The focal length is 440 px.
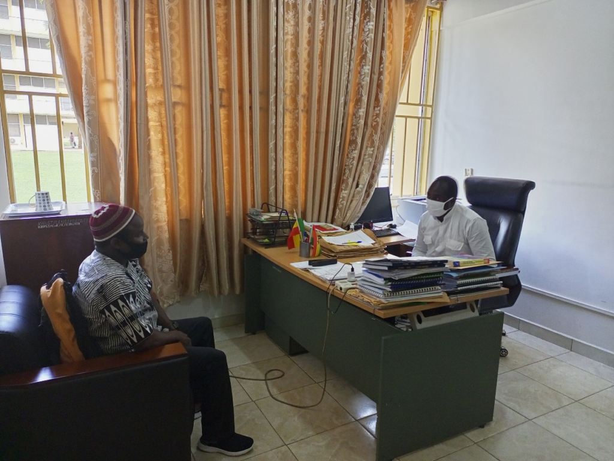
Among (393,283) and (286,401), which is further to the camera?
(286,401)

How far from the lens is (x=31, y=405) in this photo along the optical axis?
1.39 meters

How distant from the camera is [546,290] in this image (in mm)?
3102

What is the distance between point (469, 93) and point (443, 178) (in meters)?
1.51

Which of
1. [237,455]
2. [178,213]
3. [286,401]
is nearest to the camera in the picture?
[237,455]

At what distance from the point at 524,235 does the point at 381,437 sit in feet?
6.92

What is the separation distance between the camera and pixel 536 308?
3189mm

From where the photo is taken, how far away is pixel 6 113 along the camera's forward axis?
8.14ft

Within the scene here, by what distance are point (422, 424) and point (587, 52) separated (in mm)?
2521

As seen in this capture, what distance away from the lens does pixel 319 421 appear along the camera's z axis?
217cm

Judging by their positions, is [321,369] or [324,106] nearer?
[321,369]

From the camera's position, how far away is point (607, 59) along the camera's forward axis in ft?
8.77

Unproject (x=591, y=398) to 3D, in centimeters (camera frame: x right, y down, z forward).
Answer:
(158, 93, 241)

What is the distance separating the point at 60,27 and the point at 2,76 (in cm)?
45

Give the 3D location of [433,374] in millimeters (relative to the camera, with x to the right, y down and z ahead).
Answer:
(545, 624, 1879)

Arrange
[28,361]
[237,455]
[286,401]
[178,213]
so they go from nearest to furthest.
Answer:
1. [28,361]
2. [237,455]
3. [286,401]
4. [178,213]

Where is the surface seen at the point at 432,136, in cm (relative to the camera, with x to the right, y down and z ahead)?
(117, -88, 406)

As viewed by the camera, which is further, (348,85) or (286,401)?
(348,85)

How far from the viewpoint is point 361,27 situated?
3281mm

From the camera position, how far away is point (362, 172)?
3457 millimetres

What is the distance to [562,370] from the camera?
2.71m

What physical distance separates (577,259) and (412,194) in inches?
62.9

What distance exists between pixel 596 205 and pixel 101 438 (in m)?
2.99
